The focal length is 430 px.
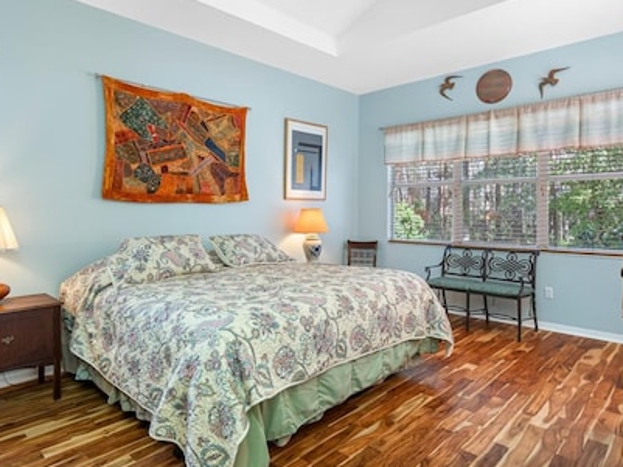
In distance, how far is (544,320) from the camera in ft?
13.6

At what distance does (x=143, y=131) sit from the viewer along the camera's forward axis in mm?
3375

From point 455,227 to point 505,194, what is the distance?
619 mm

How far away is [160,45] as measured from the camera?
3499 millimetres

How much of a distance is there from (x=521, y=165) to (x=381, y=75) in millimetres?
1766

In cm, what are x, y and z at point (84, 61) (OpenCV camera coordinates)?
(-168, -128, 307)

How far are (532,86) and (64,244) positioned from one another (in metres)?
4.32

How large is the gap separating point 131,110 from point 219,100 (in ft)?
2.98

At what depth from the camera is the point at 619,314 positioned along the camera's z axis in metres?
3.77

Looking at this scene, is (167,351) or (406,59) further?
(406,59)

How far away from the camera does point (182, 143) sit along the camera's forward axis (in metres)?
3.62

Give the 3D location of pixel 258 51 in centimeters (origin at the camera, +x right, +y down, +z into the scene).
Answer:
(-51, -175, 402)

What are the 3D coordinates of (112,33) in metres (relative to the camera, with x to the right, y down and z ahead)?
(-1.54, -1.56, 3.21)

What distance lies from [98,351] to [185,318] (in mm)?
853

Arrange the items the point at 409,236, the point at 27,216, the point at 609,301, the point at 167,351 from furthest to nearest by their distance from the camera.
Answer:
1. the point at 409,236
2. the point at 609,301
3. the point at 27,216
4. the point at 167,351

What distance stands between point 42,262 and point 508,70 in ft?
14.6

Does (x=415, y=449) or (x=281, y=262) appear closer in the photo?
(x=415, y=449)

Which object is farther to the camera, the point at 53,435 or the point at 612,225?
the point at 612,225

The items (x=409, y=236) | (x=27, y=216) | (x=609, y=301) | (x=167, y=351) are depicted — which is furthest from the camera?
(x=409, y=236)

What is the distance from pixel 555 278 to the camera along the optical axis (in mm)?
4076

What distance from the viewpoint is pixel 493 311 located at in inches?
175

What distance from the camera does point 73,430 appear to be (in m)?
2.24

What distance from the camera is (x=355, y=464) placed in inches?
78.3
